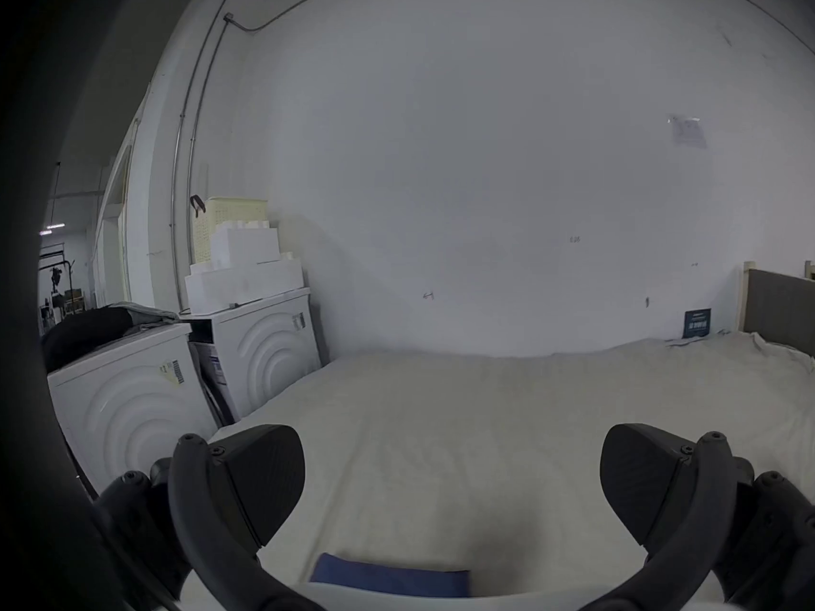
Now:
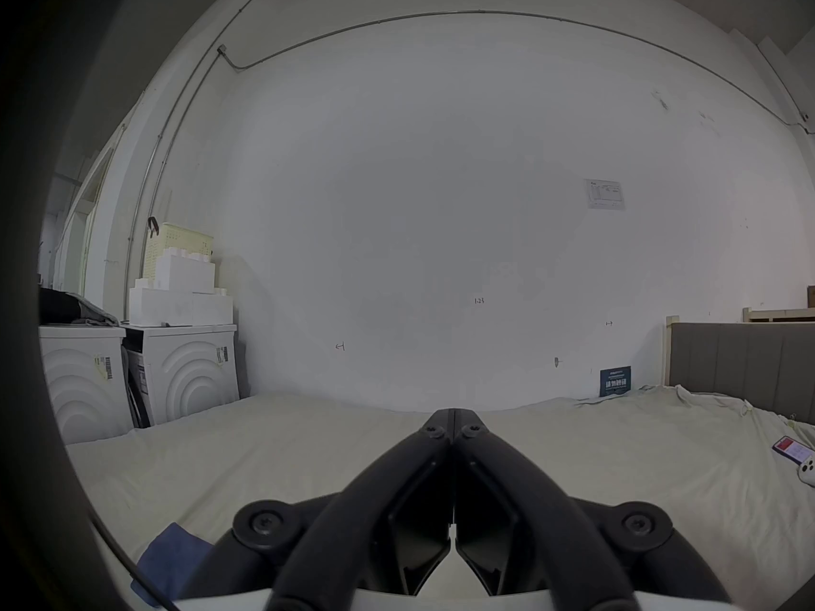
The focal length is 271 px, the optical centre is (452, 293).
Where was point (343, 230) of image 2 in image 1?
[419, 172]
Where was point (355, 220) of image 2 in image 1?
[431, 160]
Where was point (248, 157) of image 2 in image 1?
[287, 112]
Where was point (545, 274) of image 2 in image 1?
[637, 212]
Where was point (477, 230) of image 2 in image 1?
[567, 165]
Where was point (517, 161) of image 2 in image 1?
[598, 92]
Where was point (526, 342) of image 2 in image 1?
[620, 281]
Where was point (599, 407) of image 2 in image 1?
[688, 351]
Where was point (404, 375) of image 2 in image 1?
[499, 320]
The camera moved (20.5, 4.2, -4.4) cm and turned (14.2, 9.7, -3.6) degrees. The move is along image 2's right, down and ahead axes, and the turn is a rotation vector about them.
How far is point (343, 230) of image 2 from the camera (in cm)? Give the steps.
Match in image 1: (419, 172)
Lens distortion: too large to triangulate
Depth ≈ 121.4 cm
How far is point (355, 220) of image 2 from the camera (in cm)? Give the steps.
Match in image 1: (431, 160)
Lens distortion: too large to triangulate
Depth ≈ 121.5 cm
